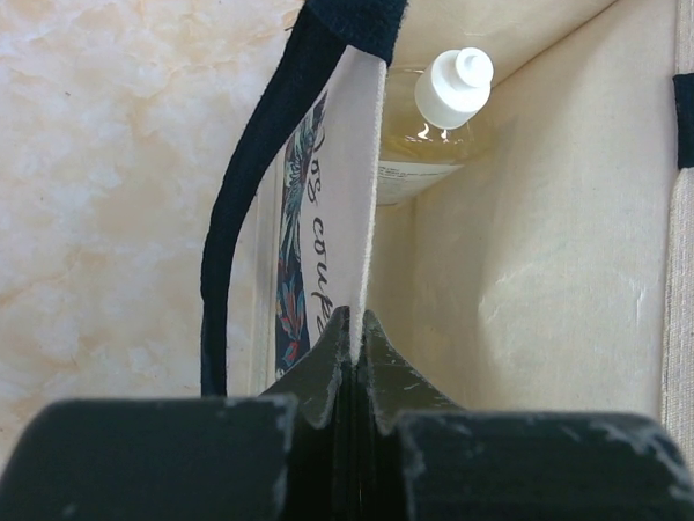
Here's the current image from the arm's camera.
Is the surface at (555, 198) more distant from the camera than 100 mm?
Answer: Yep
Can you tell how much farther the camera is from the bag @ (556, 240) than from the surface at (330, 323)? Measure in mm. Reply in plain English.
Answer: Around 74 mm, I think.
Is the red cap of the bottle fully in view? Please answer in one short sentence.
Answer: The cap is fully in view, but it is white rather than red.
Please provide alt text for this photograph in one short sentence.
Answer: A robotic gripper at the edge of a bag that contains a bottle, on a marbled surface.
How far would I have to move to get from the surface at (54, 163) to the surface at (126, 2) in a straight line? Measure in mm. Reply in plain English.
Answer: It's about 136 mm.
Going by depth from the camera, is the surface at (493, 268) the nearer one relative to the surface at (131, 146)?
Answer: Yep
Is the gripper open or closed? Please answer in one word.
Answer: Closed
